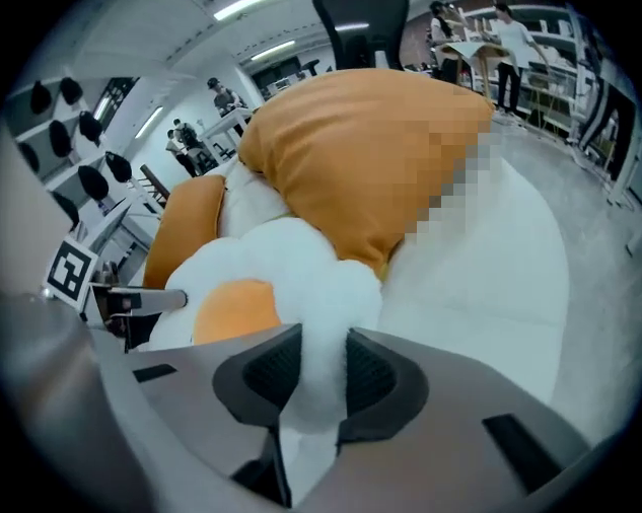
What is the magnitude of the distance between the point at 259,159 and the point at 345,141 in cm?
23.1

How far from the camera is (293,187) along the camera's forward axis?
7.87 inches

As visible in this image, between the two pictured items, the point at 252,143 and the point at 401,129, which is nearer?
the point at 401,129

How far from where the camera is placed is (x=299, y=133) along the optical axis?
0.183 metres

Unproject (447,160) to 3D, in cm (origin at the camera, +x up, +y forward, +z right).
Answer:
(11.3, 13.2, 15.2)

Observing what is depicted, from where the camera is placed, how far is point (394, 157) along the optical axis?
137mm

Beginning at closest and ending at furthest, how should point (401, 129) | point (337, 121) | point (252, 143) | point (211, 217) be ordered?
point (401, 129), point (337, 121), point (252, 143), point (211, 217)

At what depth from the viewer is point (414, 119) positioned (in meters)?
0.121

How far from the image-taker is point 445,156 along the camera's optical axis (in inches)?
5.13

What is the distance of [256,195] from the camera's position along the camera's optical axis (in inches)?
15.72

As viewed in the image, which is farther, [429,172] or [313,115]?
[313,115]

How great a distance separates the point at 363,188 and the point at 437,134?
0.117 metres

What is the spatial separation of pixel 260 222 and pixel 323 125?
27.9cm

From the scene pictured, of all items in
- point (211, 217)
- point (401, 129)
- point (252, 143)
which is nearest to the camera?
point (401, 129)

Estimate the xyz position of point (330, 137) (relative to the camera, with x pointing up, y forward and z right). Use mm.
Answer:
(142, 154, 11)

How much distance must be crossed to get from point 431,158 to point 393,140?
1.99 inches

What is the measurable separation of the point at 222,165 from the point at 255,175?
0.572ft

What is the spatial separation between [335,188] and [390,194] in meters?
0.062

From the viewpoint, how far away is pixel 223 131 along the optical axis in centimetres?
158.8

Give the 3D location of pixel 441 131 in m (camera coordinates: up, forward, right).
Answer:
(0.146, 0.119, 0.142)

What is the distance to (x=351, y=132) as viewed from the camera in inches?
5.63

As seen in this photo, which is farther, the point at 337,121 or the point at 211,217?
the point at 211,217

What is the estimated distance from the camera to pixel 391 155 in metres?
0.137
